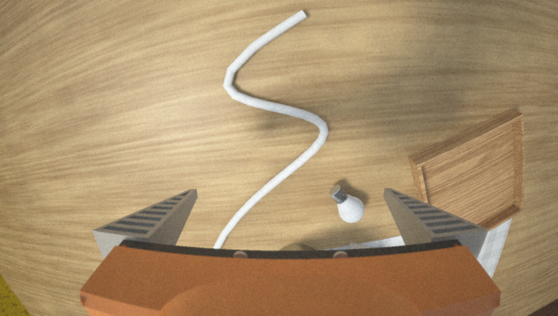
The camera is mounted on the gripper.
Operator: Camera-to-point (39, 220) range in cm? Number only.
Robot: 26.9
Operator: Camera-to-tray seen at (476, 172) range in cm? Number only.
Robot: 21.7
Operator: Camera-to-point (60, 126) range in cm? Number only.
Robot: 21.9
